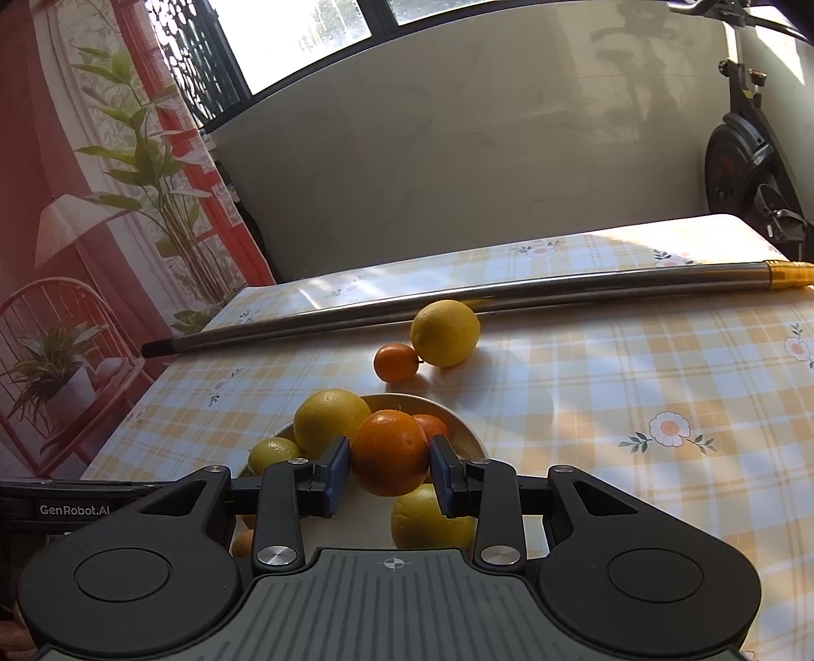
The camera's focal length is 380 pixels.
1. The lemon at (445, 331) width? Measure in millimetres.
63 mm
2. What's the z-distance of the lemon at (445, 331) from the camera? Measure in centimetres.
32.3 cm
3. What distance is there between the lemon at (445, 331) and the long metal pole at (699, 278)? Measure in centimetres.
26.4 cm
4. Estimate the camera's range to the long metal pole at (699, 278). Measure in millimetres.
273 mm
